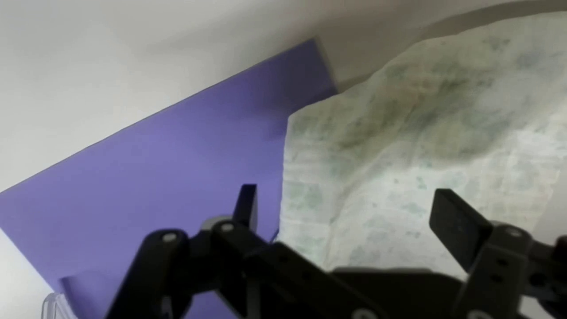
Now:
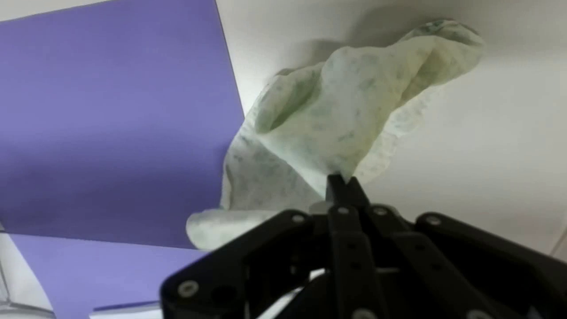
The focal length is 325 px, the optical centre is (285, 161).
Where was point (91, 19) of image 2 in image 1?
[187, 117]
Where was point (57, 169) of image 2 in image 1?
hidden
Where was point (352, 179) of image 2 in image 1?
on the gripper
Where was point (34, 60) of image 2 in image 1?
[131, 179]
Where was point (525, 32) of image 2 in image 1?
out of view
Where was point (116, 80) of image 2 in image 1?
[223, 178]
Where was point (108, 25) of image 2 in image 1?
[206, 118]
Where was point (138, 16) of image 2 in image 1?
[238, 98]
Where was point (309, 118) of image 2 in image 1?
moved
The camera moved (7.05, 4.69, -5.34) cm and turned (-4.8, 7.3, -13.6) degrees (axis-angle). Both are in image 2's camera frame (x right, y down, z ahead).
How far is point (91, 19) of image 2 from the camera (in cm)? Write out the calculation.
In image 1: (187, 117)
Lens distortion: small
Without the rotation = (187, 117) rotated by (4.8, -7.3, 13.6) degrees = (155, 58)
Parallax in x = 155 - 91 = 64 px
Pixels from centre = 155 - 285 = -130 px
Depth = (focal length * move right - pixels from centre * move ahead) / parallax = (325 * 7.05 - (-130) * (-5.34)) / 64 = (2291.25 - 694.2) / 64 = 1597.05 / 64 = 25.0 cm
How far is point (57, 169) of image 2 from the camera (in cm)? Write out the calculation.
In image 1: hidden, so can't triangulate
Depth by eye ≈ 30.1 cm
